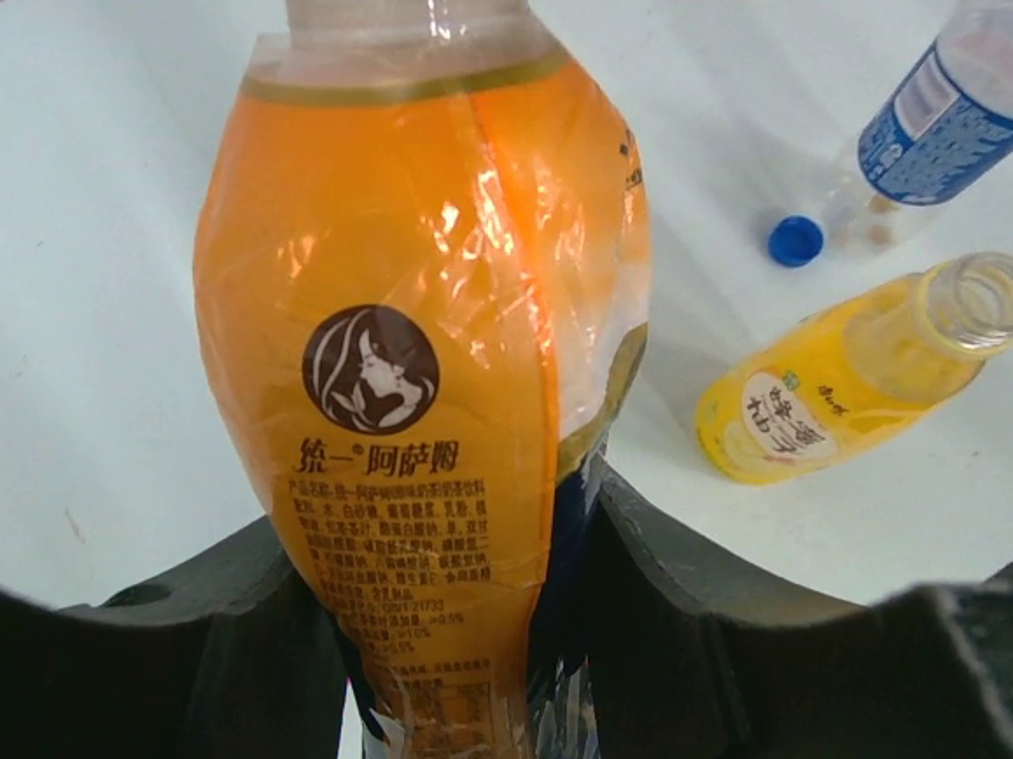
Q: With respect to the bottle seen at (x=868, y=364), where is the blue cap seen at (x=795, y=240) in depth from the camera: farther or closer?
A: Farther.
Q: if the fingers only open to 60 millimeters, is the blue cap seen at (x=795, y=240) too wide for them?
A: No.
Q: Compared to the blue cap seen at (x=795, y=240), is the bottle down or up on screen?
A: Down.
